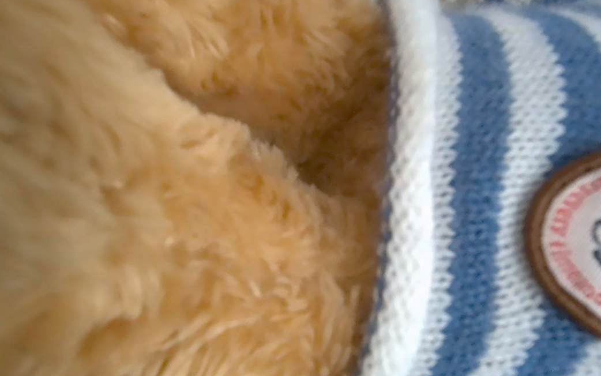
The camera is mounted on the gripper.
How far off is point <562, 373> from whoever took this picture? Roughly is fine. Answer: 58 millimeters
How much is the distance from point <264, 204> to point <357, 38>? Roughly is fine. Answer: 32 millimeters
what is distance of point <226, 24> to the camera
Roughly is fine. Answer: 67 millimeters
